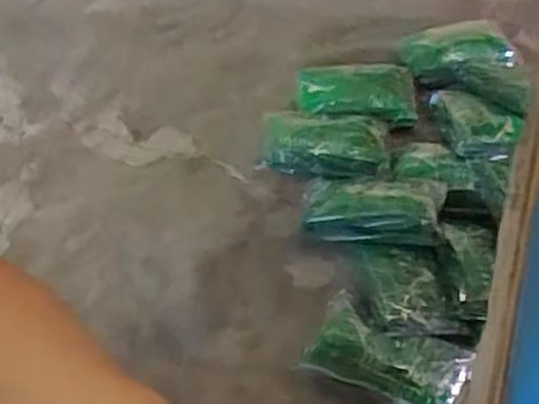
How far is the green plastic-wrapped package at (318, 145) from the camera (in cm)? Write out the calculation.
Edges: (261, 142), (390, 152)
Actual size ≈ 27.4 cm
Size in the image = √((390 − 261)² + (152 − 142)²) = 129 px
Focal length ≈ 690 px
Depth = focal length × actual size / size in the image = 690 × 27.4 / 129 = 146.6 cm
